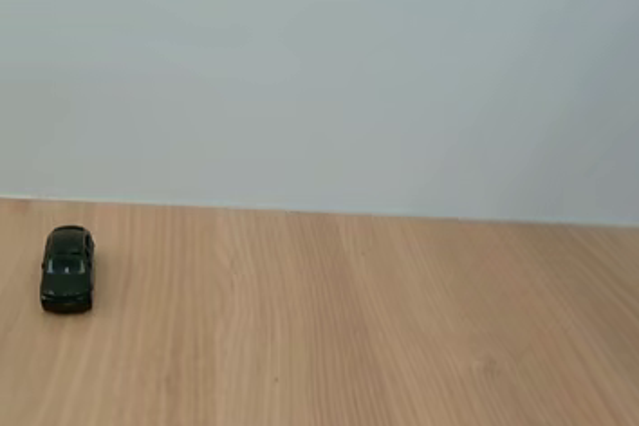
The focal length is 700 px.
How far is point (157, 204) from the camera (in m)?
0.486
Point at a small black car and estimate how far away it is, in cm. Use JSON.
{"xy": [69, 253], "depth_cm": 38.6}
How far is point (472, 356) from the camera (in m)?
0.366
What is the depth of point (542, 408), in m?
0.335
